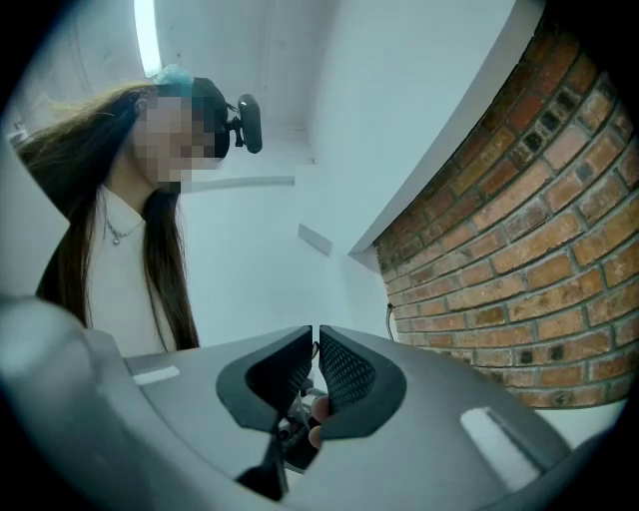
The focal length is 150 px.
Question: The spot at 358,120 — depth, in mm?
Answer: about 502 mm

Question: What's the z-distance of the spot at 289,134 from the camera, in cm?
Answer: about 146.1 cm

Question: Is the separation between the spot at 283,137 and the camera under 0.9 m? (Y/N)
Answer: N

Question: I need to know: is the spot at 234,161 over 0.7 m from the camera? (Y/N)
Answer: Y

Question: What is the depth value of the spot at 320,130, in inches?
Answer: about 39.0 in

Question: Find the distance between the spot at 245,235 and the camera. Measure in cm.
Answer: about 88.5 cm

